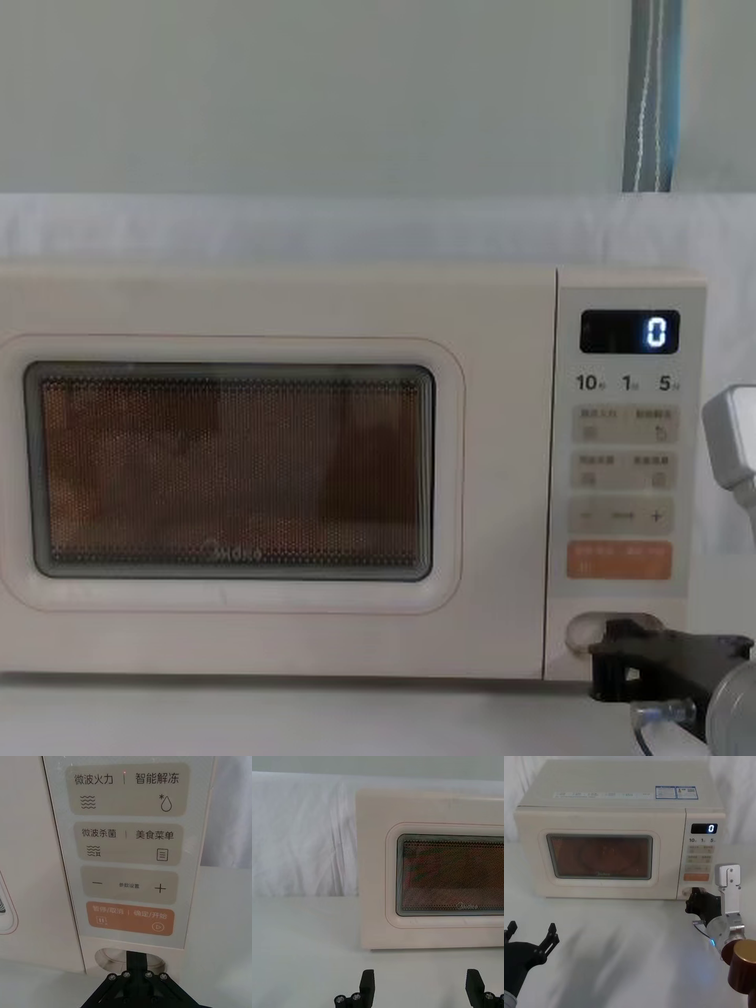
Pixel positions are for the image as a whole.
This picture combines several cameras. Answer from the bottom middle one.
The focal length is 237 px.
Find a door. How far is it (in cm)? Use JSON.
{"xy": [470, 880], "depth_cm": 35.4}
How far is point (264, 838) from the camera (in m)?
0.610
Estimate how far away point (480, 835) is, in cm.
32.4
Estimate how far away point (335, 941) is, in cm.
42.7
